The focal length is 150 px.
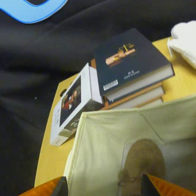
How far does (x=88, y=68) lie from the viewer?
0.446 m

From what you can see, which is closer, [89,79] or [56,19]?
[89,79]

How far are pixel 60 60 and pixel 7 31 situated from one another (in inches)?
13.51

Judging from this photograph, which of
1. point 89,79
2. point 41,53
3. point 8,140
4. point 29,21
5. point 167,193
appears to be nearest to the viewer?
point 167,193

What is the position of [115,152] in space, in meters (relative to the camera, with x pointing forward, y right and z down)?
(0.303, 0.038, 0.133)

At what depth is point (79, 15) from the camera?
549 millimetres

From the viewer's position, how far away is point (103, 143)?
0.274m

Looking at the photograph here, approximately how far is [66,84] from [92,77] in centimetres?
39.4

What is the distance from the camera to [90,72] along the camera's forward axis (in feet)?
1.418

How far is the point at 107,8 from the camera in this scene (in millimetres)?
525

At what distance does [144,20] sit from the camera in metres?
0.555

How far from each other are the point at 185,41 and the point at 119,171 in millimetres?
405

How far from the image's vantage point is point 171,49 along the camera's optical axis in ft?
1.126

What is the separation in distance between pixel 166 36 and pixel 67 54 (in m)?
0.481

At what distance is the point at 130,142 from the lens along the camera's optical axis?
0.329m

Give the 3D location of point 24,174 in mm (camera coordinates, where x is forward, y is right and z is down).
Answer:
(737, -462, 518)

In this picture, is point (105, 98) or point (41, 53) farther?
point (41, 53)
